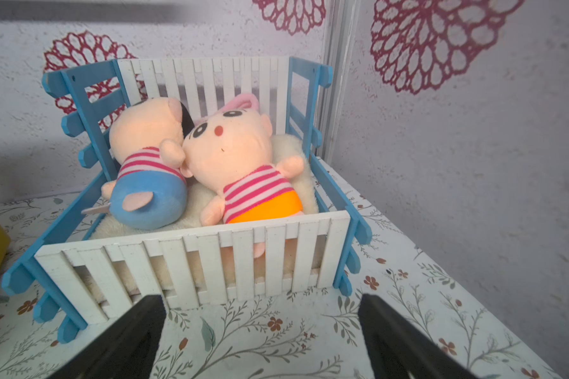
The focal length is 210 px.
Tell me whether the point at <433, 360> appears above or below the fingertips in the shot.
below
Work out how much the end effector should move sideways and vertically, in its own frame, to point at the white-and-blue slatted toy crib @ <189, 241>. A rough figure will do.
6 cm to the left / 4 cm down
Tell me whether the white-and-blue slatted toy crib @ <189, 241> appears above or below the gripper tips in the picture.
above
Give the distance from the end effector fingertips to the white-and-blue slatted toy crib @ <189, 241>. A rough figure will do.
about 11 cm
